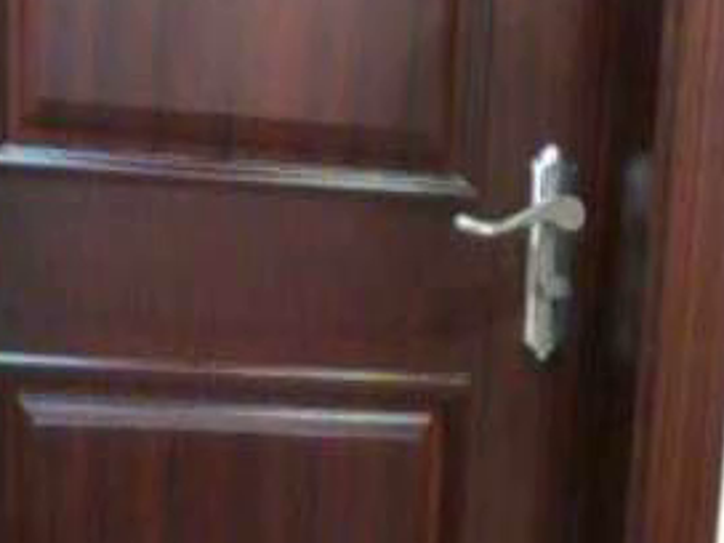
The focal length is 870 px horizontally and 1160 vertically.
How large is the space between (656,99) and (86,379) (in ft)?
1.678

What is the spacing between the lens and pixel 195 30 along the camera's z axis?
0.764 meters

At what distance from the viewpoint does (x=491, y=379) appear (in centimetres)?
81.6

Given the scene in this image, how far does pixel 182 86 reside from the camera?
762mm

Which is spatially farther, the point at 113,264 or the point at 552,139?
the point at 552,139

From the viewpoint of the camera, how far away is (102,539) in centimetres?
75.3

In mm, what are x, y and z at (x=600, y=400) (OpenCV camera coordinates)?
(212, 88, 787)

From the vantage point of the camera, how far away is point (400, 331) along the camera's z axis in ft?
2.620

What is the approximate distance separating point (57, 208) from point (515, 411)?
0.436 meters

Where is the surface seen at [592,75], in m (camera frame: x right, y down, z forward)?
(0.207, -0.129, 0.827)

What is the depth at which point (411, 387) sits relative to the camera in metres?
0.802

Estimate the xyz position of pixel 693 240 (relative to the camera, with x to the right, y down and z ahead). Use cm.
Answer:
(26.4, -1.6, 72.4)

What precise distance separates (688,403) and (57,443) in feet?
1.758

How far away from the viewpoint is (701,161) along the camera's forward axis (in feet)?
2.378

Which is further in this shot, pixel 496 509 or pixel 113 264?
pixel 496 509

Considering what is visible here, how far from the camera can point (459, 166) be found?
808 millimetres

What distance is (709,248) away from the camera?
72.4 cm

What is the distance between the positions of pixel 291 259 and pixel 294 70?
123 mm

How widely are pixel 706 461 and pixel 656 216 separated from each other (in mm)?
156

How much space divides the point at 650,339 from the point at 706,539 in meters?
0.133
